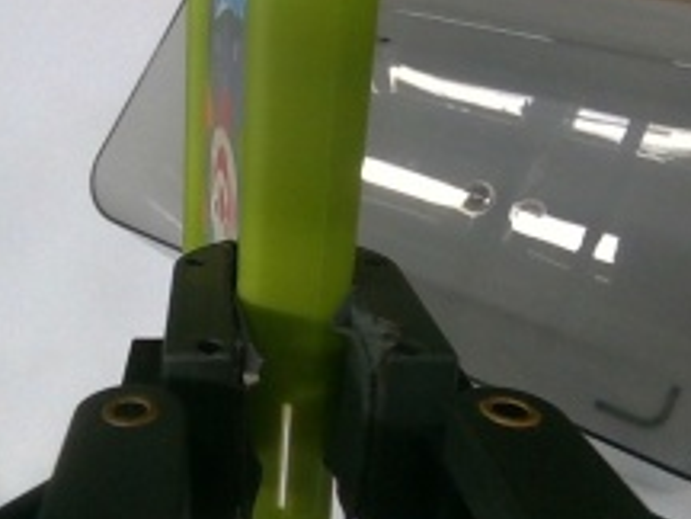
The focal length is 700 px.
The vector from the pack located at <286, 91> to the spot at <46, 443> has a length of 31.1 centimetres.
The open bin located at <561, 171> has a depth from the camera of 31.1 centimetres.
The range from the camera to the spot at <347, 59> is 7.5 centimetres.
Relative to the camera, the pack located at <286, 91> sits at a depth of 7.5 centimetres.
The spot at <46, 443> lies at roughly 32.8 centimetres from the camera.
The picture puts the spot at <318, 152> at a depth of 7.8 centimetres.
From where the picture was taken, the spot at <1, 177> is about 38.8 centimetres away.
